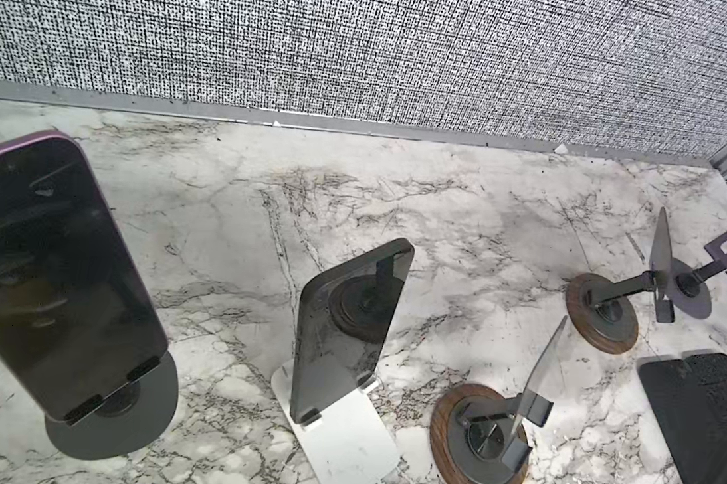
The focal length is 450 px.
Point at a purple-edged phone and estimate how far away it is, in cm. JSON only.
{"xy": [1, 216], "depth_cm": 19.3}
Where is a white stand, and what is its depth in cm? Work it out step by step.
Position in the image: (347, 441)
Opposite edges: (301, 447), (374, 409)
Size in pixels = sqrt((374 - 301)^2 + (447 - 409)^2) = 82 px
Real size: about 6.4 cm
Depth = focal length * real size / size in pixels = 450 * 6.4 / 82 = 35.1 cm
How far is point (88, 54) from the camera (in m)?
0.435
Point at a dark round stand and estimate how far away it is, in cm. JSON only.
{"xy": [129, 421], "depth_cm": 31.5}
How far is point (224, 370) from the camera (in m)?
0.354
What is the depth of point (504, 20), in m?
0.510
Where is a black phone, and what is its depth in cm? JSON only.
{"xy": [351, 297], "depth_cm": 23.9}
